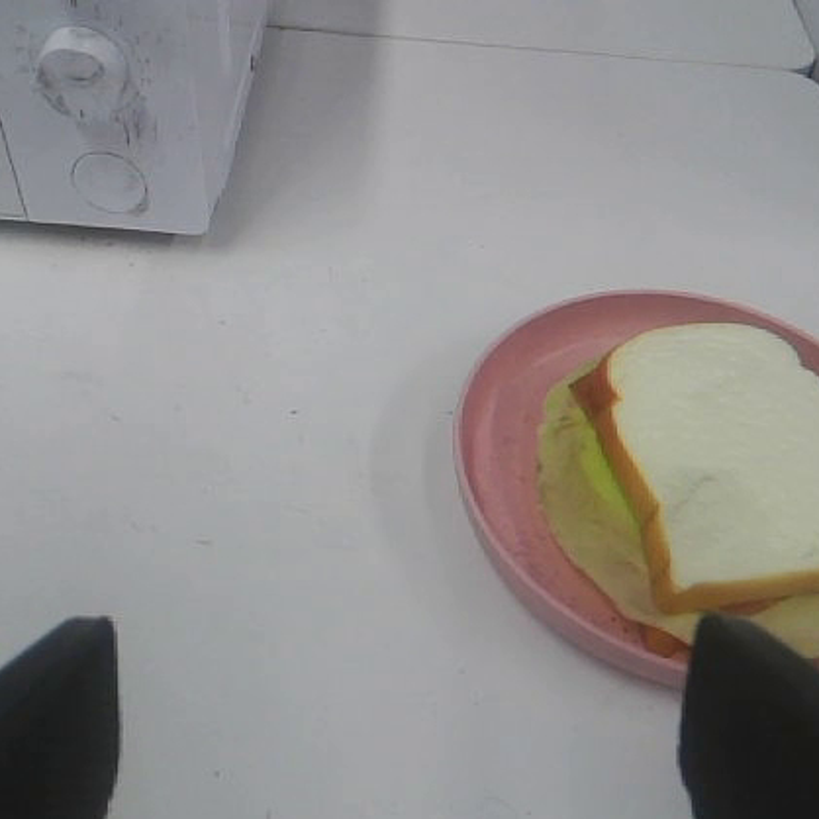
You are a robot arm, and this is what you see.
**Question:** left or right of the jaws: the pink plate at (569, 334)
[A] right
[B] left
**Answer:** A

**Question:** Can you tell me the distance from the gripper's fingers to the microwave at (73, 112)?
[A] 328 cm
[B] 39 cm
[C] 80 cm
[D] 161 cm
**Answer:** B

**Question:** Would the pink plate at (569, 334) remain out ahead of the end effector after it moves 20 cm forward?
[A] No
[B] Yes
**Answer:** B

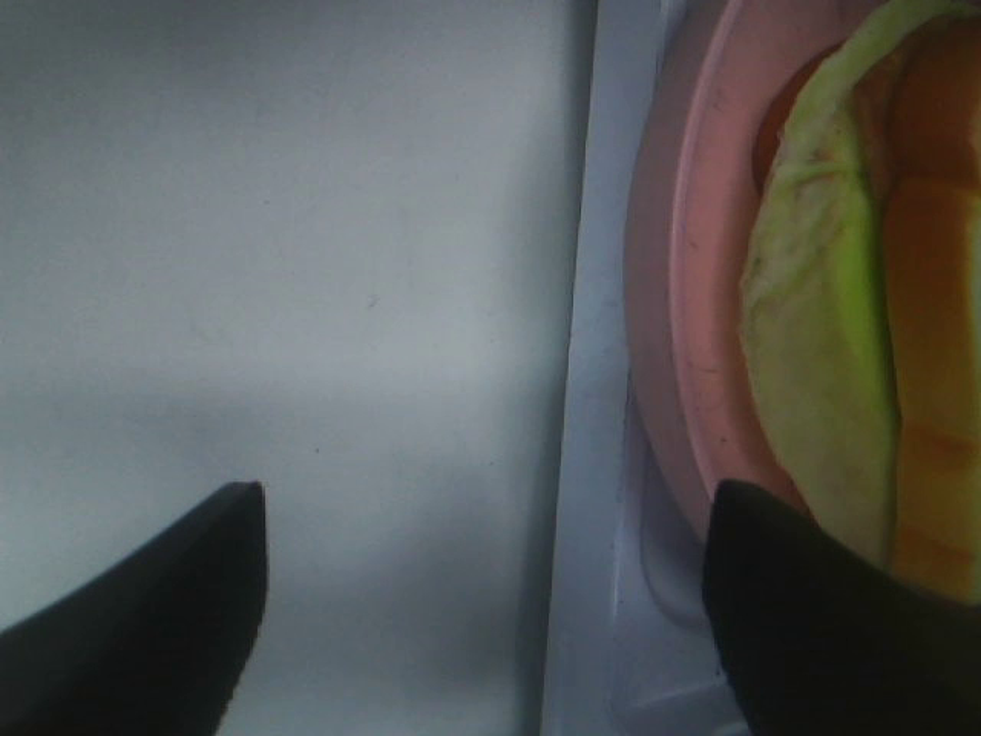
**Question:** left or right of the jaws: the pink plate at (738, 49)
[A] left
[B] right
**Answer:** B

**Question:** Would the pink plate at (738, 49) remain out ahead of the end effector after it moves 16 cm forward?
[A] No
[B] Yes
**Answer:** A

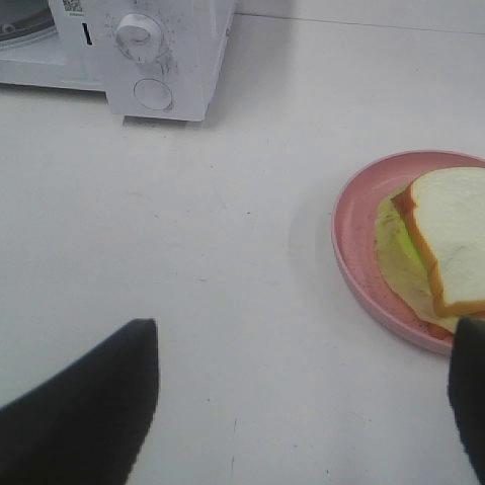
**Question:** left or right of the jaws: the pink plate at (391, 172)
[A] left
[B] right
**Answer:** B

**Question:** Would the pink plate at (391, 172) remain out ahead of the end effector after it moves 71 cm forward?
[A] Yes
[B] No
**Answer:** B

